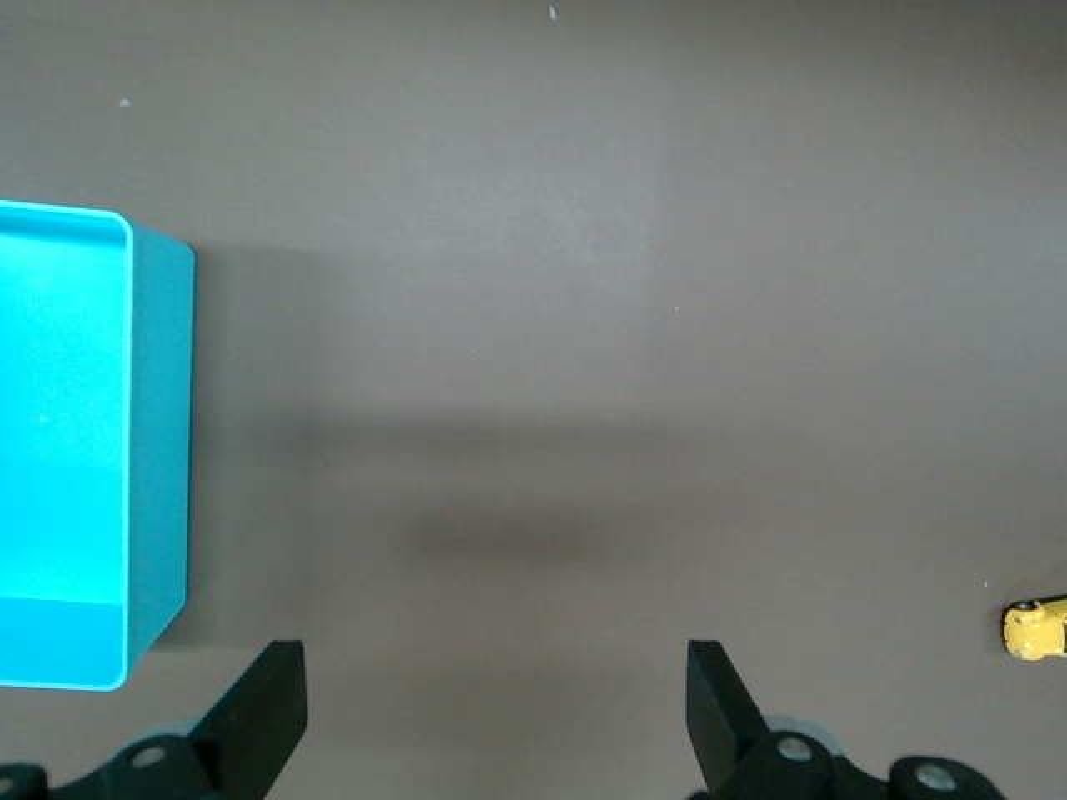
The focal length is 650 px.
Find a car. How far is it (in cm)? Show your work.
Pixel: (1036, 624)
Edges: (1034, 600), (1034, 659)
Size in the image = 659 - 600 = 59 px
True size: about 5.0 cm
Depth = focal length * true size / size in the image = 650 * 5.0 / 59 = 55.1 cm
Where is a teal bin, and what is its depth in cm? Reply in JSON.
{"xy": [94, 287], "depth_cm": 47.3}
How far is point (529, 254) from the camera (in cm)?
49.0
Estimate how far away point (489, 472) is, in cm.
51.8
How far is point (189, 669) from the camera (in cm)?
53.7
